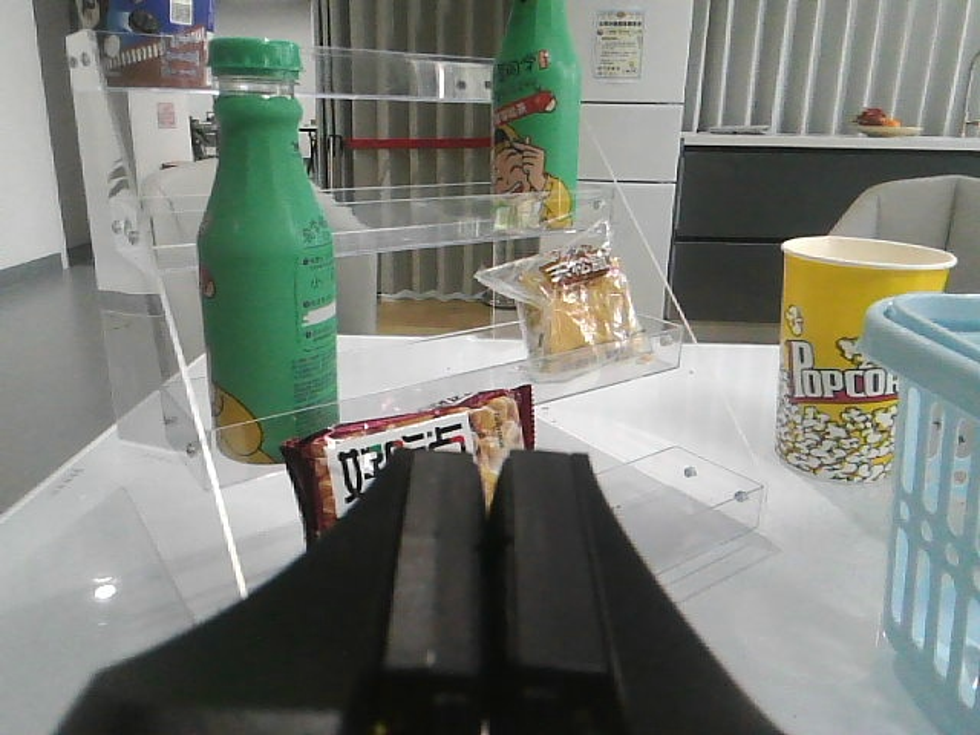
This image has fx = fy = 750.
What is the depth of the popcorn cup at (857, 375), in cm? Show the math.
True size ≈ 19.6 cm
Opposite edges: (848, 481), (870, 239)
Size in the image = √((870 - 848)² + (481 - 239)²) = 243 px
Depth = focal length · true size / size in the image = 750 · 19.6 / 243 = 60.5 cm
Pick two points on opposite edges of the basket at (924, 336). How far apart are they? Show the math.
True size ≈ 20.1 cm
Opposite edges: (920, 294), (920, 703)
Size in the image = 703 - 294 = 409 px
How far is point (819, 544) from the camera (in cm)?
51.0
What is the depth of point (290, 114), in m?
0.356
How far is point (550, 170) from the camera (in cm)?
54.4
